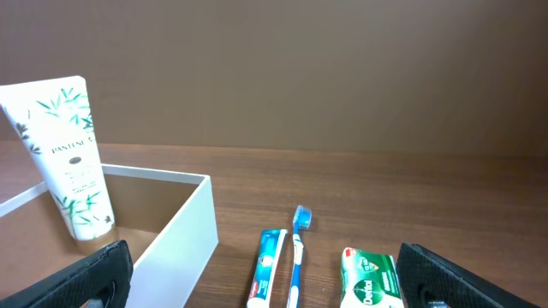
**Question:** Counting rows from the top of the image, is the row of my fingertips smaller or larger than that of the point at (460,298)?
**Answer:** smaller

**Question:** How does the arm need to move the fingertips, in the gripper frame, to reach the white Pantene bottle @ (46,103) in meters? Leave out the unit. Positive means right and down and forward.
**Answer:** -0.227, -0.001, +0.198

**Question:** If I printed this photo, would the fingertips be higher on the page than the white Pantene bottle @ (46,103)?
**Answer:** no

